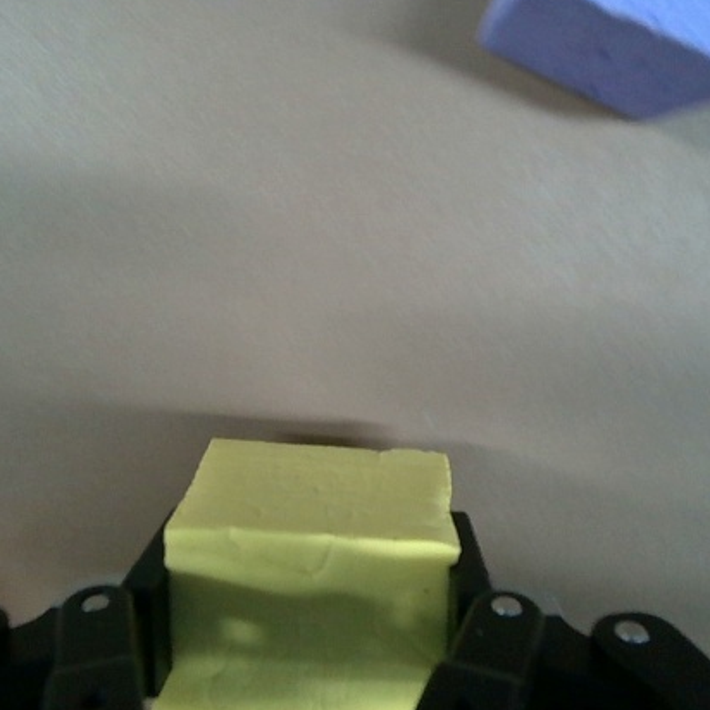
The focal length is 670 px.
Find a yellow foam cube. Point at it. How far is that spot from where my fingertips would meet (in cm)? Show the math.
Where the fingertips would meet: at (318, 564), depth ≈ 16.4 cm
Yellow foam cube: at (311, 554), depth ≈ 12.8 cm
Ahead = object depth - fingertip depth = 12.8 - 16.4 = -3.6 cm
Right of the fingertips ≈ 0.1 cm
Down from the fingertips ≈ -1.6 cm
Total distance = sqrt(ahead^2 + right^2 + down^2) = sqrt((-3.6)^2 + 0.1^2 + (-1.6)^2) = 3.9 cm
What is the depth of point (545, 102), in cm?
20.2
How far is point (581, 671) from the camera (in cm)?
10.5
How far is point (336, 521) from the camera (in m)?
0.134
